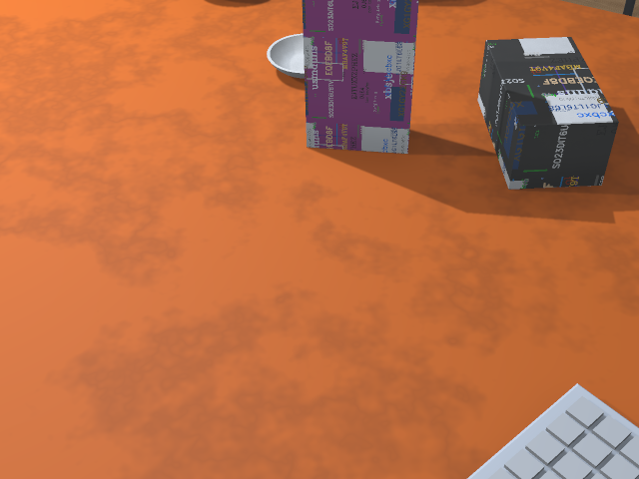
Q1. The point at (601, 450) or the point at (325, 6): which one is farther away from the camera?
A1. the point at (325, 6)

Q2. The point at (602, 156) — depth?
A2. 67 centimeters

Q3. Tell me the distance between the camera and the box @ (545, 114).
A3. 65 centimeters

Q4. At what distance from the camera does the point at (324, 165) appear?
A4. 72 centimeters

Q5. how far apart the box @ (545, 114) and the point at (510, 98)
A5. 3 centimeters

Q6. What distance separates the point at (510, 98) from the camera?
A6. 67 centimeters

